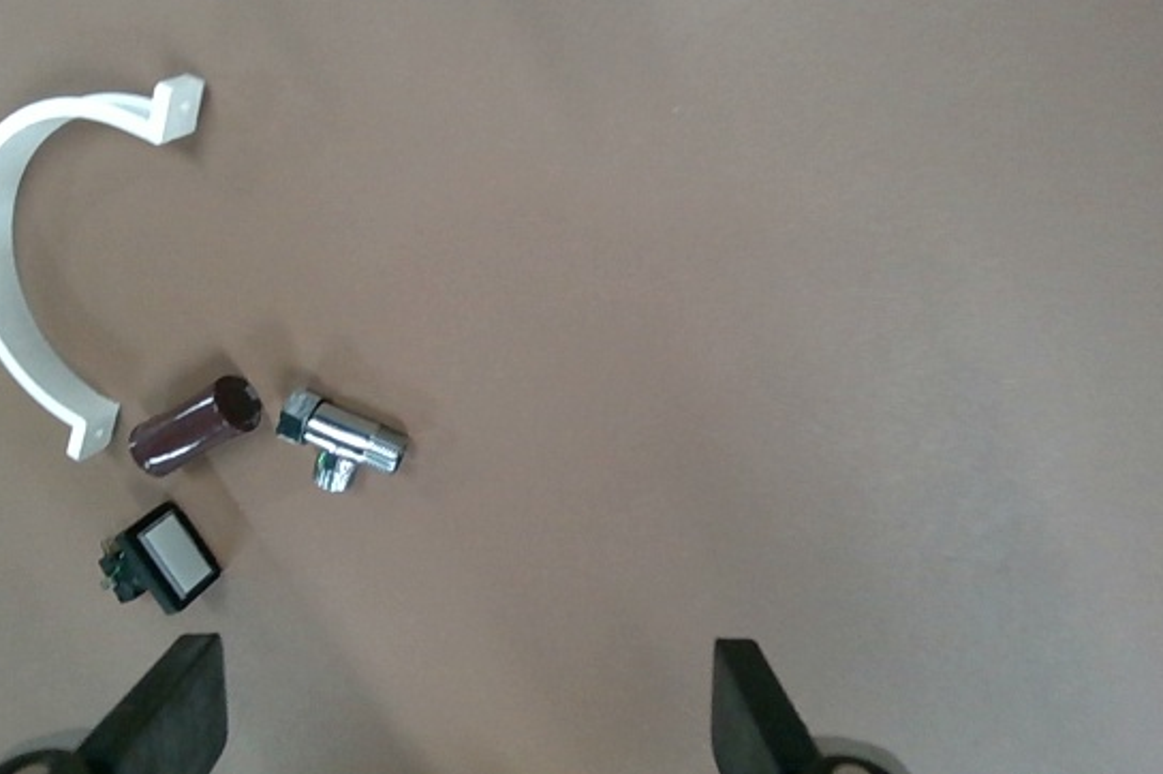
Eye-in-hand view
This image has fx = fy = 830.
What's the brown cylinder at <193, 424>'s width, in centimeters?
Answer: roughly 2.5 cm
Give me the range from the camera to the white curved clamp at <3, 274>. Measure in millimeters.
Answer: About 408 mm from the camera.
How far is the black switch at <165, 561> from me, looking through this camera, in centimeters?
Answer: That's 42.2 cm.
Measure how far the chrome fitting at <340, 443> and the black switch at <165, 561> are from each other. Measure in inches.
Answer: roughly 4.9 in
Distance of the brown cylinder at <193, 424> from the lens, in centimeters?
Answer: That's 38.6 cm.
